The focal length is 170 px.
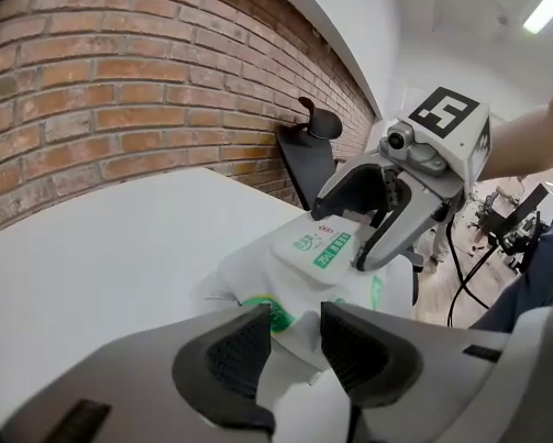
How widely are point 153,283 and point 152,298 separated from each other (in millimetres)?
20

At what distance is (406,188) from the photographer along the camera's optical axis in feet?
0.400

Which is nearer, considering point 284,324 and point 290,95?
point 284,324

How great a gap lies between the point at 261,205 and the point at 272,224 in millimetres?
73

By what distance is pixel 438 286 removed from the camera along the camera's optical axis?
1085 millimetres

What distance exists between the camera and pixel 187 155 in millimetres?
462

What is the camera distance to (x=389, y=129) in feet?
0.418

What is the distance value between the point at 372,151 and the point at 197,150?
500mm

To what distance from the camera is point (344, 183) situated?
177 millimetres

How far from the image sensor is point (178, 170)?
46.0cm

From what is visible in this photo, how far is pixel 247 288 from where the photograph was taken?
0.415 ft

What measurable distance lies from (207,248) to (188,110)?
43.2cm

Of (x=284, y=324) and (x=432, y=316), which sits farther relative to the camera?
(x=432, y=316)

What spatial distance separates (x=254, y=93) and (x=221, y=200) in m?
0.481

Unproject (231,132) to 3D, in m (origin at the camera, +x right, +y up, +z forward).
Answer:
(-0.166, 0.316, 0.544)

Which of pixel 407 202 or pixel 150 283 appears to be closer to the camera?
pixel 407 202

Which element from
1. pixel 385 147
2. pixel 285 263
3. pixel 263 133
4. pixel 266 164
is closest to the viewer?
pixel 285 263

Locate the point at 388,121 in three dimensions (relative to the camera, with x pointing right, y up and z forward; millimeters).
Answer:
(1778, 1650, 2055)

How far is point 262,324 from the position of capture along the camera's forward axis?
0.096 metres

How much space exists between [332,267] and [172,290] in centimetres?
15.9

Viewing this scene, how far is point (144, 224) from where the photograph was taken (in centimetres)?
23.1

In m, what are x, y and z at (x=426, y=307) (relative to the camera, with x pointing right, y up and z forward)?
(1.173, -0.706, 0.917)

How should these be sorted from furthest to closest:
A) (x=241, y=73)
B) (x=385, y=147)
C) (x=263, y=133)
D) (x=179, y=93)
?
(x=263, y=133), (x=241, y=73), (x=179, y=93), (x=385, y=147)
